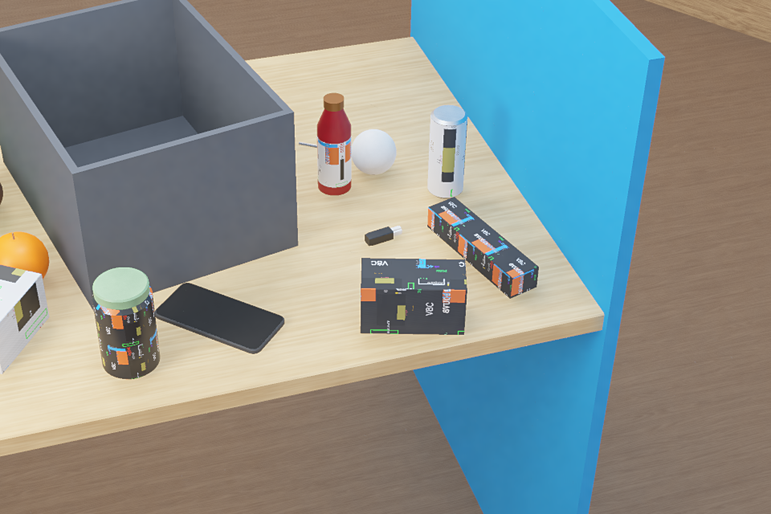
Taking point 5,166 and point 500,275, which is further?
point 5,166

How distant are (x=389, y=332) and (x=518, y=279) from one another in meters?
0.192

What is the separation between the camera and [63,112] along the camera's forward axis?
199.0cm

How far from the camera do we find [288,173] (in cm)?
176.4

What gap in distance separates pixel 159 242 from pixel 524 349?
641mm

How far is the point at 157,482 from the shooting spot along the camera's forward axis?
8.144 feet

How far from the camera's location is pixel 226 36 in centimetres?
384.8

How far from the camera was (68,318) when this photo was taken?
171.6 cm

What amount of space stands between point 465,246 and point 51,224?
1.869ft

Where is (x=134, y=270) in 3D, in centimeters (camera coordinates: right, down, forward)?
(-30.4, 1.6, 159.2)

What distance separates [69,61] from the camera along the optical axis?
1949 millimetres

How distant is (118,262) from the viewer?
1.701m

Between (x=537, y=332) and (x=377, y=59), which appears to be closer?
(x=537, y=332)

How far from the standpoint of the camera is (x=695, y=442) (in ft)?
8.490

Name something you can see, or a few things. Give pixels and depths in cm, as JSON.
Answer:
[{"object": "plug", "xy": [382, 235], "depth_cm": 184.6}, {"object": "can", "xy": [446, 151], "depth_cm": 188.6}]

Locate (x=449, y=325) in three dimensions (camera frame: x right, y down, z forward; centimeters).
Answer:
(8.2, 8.8, 169.2)

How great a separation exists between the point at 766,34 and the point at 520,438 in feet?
7.065

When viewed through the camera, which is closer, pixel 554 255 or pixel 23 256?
pixel 23 256
